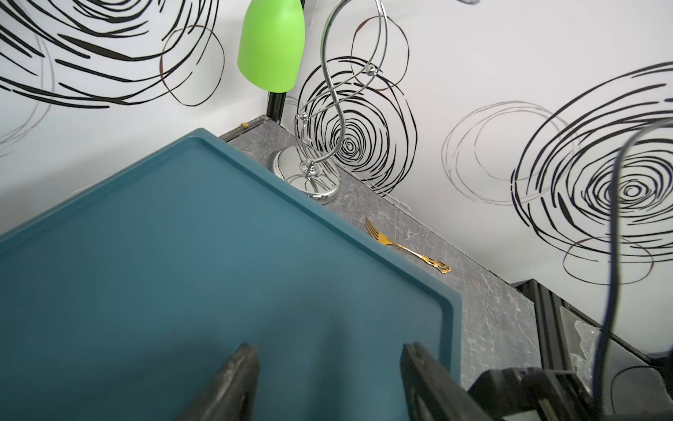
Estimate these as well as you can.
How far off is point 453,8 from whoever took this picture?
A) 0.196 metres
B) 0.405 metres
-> B) 0.405 metres
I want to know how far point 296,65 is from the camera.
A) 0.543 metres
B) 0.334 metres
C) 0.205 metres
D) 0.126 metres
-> B) 0.334 metres
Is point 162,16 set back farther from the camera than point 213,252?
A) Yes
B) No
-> A) Yes
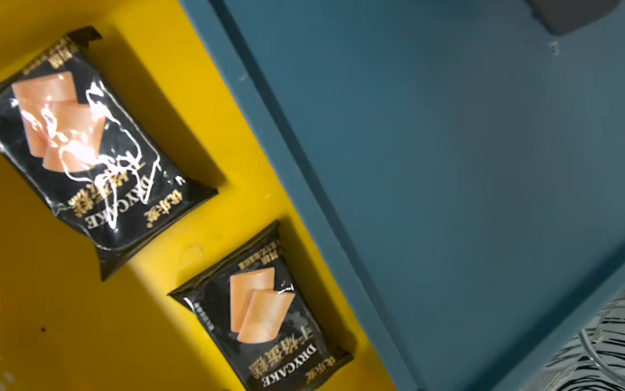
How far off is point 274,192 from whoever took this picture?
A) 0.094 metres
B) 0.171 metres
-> B) 0.171 metres
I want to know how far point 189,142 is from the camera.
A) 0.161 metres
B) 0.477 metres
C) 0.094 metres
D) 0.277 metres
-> A) 0.161 metres
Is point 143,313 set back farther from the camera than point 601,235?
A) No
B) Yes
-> B) Yes
